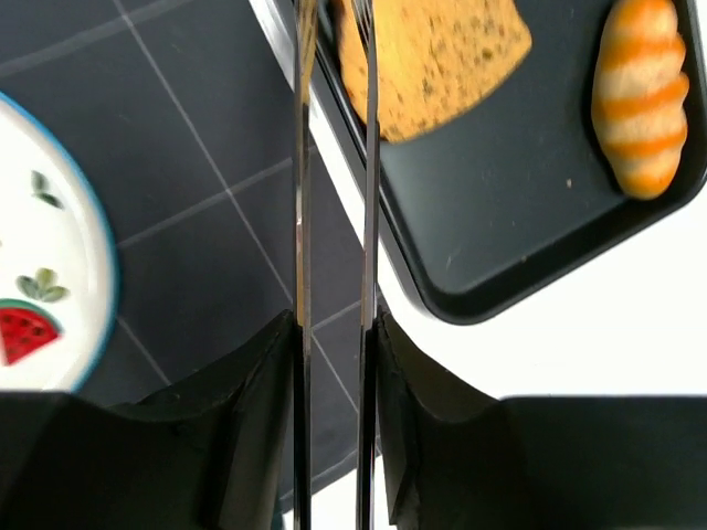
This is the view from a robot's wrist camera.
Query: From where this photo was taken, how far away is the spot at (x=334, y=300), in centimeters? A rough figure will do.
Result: 27
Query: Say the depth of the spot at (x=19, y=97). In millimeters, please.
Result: 208
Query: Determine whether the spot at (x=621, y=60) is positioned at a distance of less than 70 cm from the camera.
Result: Yes.
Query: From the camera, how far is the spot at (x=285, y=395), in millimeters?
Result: 123
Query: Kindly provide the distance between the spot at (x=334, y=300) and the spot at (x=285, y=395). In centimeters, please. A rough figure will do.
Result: 15
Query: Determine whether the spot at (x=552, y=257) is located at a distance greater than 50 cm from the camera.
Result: No.
